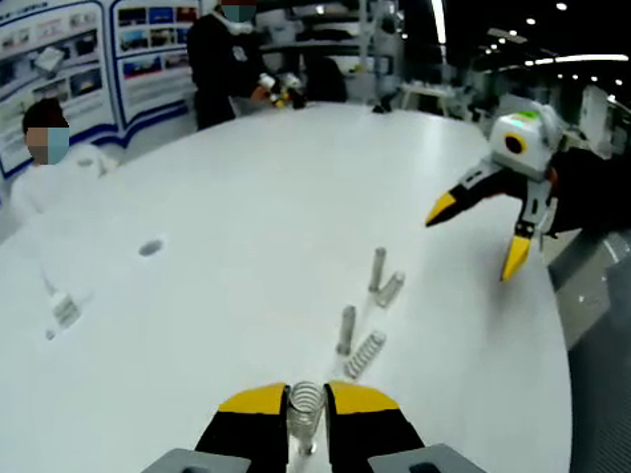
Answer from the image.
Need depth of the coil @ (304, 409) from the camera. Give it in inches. 4.2
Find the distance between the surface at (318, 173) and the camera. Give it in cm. 62.1
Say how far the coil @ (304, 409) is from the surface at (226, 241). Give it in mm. 327
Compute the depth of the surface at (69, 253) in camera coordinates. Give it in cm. 37.3
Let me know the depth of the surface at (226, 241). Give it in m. 0.400
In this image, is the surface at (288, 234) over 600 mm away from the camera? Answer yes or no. No.
